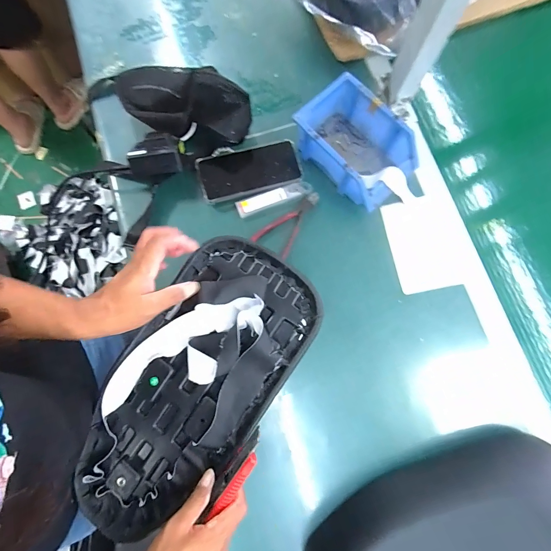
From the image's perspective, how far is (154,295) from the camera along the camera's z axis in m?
0.318

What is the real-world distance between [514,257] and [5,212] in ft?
6.164

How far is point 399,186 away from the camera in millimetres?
502

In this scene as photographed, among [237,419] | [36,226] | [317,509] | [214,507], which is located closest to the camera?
[214,507]

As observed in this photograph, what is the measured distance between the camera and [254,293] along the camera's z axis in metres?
0.366

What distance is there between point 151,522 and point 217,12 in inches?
32.89

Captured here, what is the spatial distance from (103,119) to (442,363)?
0.696 meters

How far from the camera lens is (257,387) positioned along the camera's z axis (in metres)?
0.369

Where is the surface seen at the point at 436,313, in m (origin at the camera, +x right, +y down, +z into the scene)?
(0.252, 0.059, 0.477)

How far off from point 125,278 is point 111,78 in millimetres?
462

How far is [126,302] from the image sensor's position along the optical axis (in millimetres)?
301

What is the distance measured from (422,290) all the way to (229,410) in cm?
34.3

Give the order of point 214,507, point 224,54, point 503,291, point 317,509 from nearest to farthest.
point 214,507 → point 317,509 → point 503,291 → point 224,54

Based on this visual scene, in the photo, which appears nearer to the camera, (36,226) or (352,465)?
(352,465)

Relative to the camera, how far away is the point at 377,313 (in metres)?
0.487

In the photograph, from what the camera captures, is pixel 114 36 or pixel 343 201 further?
pixel 114 36

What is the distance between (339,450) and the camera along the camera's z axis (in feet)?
1.445

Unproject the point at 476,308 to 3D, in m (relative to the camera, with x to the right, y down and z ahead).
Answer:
(0.314, 0.052, 0.478)

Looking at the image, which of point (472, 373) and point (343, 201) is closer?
point (472, 373)

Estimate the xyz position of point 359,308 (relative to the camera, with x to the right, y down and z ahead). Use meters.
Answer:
(0.137, 0.054, 0.500)

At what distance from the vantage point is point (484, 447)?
418mm

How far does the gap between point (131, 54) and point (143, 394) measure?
610mm

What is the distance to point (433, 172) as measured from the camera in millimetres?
522
